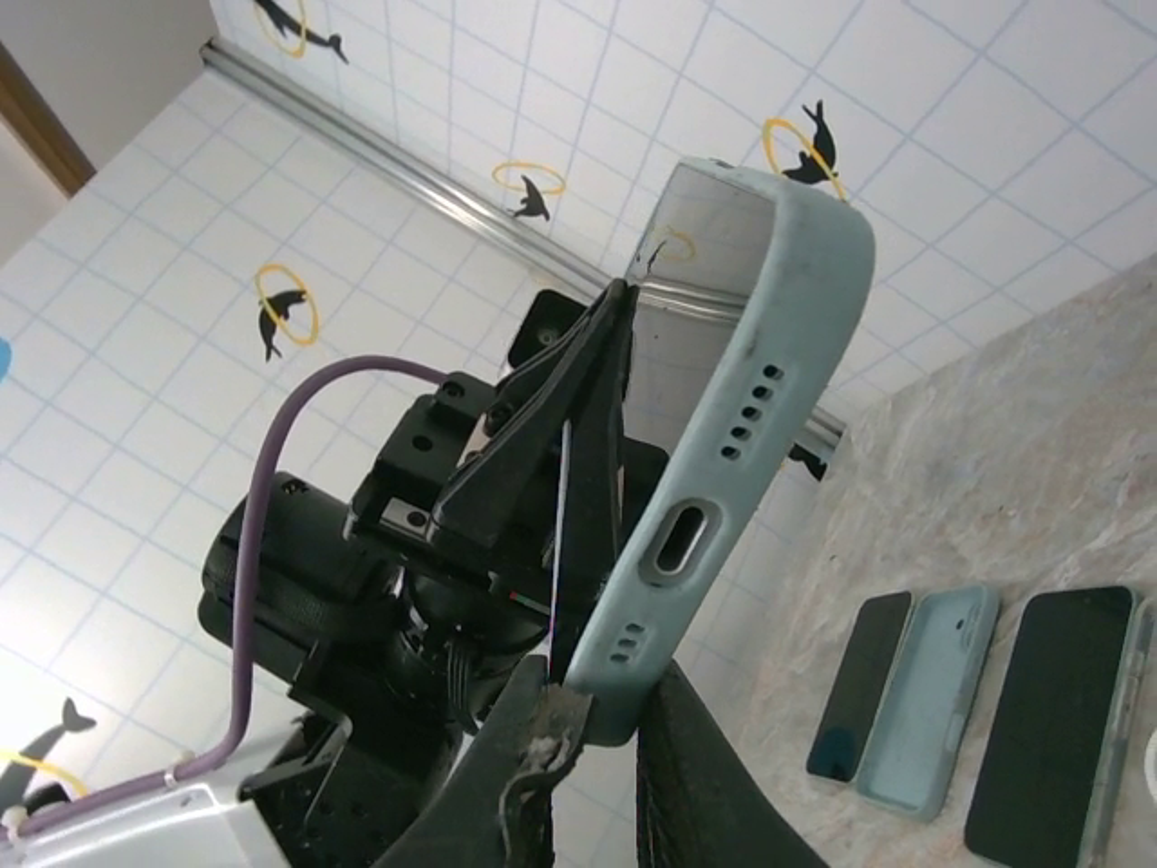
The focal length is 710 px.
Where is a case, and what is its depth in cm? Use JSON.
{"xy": [913, 742], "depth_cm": 43.8}
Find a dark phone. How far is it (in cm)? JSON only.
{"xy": [845, 724], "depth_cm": 50.9}
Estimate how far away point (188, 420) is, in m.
0.790
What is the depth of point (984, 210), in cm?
56.3
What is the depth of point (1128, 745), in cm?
31.4
